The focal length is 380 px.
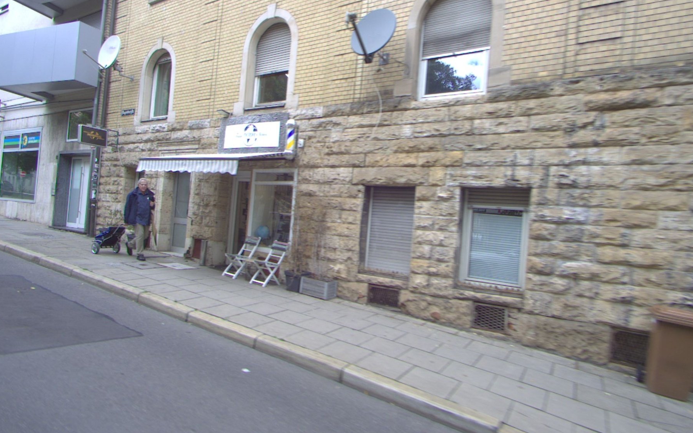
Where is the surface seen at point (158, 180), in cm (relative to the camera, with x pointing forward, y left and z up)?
(1001, 489, 90)

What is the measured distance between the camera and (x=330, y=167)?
719 centimetres

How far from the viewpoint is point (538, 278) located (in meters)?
5.22

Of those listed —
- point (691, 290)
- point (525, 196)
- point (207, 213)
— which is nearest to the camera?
point (691, 290)

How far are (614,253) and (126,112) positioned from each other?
1207cm

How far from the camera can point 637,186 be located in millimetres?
4707

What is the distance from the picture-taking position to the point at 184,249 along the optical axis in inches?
376

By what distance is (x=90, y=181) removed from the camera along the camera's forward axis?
463 inches

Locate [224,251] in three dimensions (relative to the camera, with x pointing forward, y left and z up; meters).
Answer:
(9.08, 2.88, -0.80)

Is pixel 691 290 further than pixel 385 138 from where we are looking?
No

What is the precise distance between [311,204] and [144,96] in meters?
6.80

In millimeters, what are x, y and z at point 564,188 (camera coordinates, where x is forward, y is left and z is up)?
(5164, -2969, 365)

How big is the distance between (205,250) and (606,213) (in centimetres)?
760

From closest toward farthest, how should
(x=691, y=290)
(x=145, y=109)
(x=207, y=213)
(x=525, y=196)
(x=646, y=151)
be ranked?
(x=691, y=290) → (x=646, y=151) → (x=525, y=196) → (x=207, y=213) → (x=145, y=109)

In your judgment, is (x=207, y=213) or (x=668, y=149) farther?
(x=207, y=213)

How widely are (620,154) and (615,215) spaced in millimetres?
753

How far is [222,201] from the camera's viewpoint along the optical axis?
29.4 feet

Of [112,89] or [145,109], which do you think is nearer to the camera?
[145,109]

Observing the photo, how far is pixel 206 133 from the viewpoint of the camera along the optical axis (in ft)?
29.8

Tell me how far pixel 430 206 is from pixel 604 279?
2522 mm

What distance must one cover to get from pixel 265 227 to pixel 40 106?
1122cm

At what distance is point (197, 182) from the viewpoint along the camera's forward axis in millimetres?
9210

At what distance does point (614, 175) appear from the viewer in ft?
15.9
